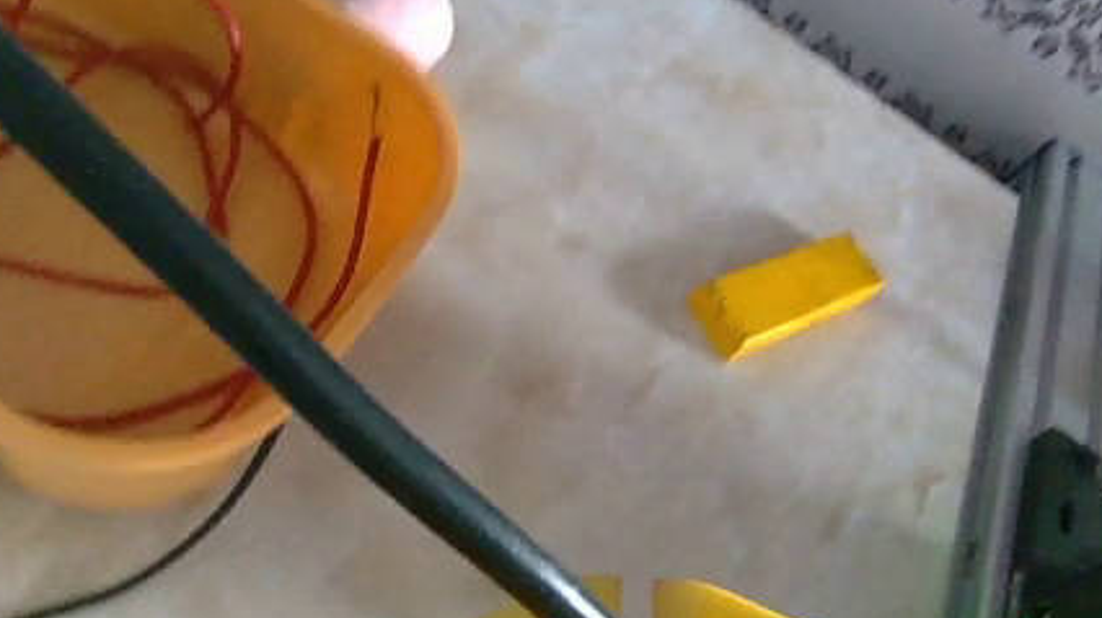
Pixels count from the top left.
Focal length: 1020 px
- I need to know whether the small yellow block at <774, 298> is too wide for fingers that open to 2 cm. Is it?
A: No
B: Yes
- B
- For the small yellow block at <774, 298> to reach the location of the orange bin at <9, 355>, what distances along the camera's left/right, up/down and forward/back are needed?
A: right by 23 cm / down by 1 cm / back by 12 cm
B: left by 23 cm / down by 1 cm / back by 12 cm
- B
